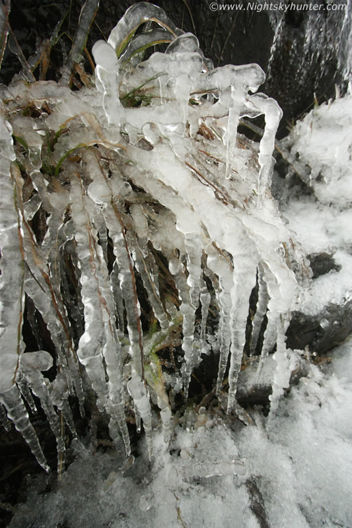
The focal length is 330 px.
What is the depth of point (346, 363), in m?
0.53
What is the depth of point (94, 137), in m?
0.31
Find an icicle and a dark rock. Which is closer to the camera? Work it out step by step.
Icicle: at (98, 308), depth ≈ 28.5 cm
Dark rock: at (323, 263), depth ≈ 56.6 cm
Depths: 28.5 < 56.6
Closer to the camera: icicle
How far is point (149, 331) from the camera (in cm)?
44.8
